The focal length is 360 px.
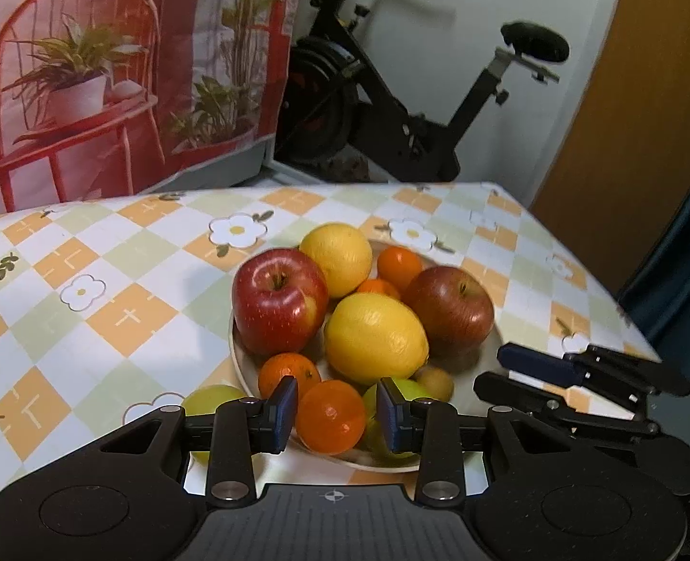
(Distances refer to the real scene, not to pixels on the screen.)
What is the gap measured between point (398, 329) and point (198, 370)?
0.426ft

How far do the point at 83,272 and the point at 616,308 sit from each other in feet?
1.936

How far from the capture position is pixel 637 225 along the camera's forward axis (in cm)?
59.4

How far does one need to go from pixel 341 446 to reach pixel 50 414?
189 millimetres

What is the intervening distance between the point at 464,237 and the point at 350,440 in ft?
0.975

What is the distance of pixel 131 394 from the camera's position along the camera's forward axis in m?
0.190

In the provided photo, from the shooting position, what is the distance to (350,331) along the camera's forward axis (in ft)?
0.652

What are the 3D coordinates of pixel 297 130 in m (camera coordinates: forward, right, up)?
(1.254, -0.174, 0.563)

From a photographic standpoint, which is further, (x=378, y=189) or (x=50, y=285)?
(x=378, y=189)

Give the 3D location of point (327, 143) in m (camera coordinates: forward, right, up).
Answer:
(1.244, -0.062, 0.499)

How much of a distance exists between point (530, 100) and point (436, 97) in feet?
1.163

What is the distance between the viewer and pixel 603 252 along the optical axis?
0.675 metres

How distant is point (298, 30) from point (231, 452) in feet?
4.475

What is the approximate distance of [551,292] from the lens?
1.151 ft

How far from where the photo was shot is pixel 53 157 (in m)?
0.528

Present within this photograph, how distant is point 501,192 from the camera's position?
0.533 metres

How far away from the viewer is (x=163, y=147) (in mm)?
806

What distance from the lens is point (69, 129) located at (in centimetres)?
53.2

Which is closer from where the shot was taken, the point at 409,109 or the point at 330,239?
the point at 330,239

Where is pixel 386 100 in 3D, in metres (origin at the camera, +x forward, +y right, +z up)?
(1.042, 0.134, 0.578)

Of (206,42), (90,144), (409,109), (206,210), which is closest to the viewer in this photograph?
(206,210)

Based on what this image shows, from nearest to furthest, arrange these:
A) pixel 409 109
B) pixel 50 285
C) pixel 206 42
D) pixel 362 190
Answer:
1. pixel 50 285
2. pixel 362 190
3. pixel 206 42
4. pixel 409 109
